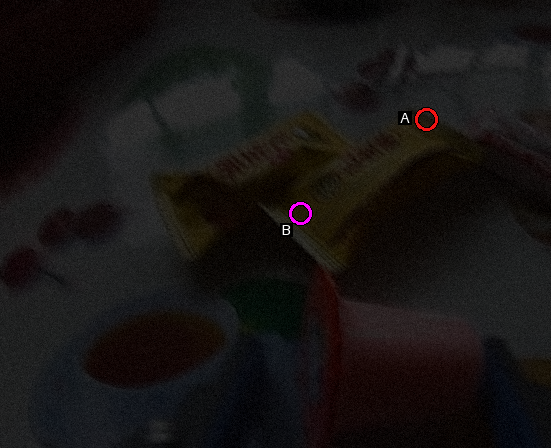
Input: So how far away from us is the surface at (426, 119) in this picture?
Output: Around 16.2 cm.
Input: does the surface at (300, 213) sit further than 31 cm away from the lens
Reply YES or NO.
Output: NO
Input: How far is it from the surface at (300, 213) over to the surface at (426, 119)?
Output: Approximately 6.6 cm.
